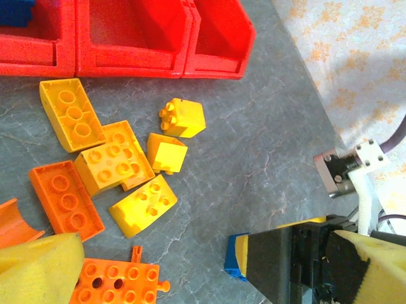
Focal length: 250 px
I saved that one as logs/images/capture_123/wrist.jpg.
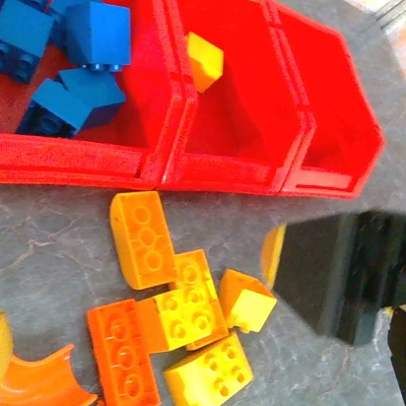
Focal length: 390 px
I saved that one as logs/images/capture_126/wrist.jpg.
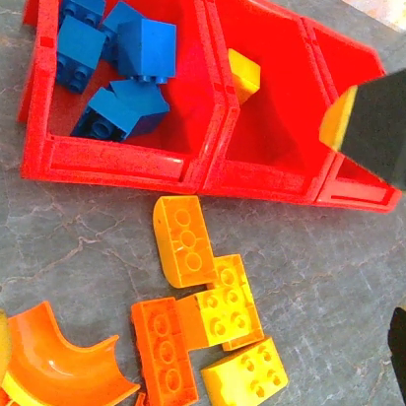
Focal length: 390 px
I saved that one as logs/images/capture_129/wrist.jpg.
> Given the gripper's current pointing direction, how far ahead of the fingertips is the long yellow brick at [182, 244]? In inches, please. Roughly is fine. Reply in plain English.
That'd be 6 inches.
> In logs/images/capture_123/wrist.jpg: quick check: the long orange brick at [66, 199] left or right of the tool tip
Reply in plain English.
For the long orange brick at [66, 199], it's left.
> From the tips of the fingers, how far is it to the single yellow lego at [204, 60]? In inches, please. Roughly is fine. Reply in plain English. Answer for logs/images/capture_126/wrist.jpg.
I'd put it at 11 inches.
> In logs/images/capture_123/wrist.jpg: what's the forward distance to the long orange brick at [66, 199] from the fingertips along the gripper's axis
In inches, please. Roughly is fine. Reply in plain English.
3 inches along the approach axis.
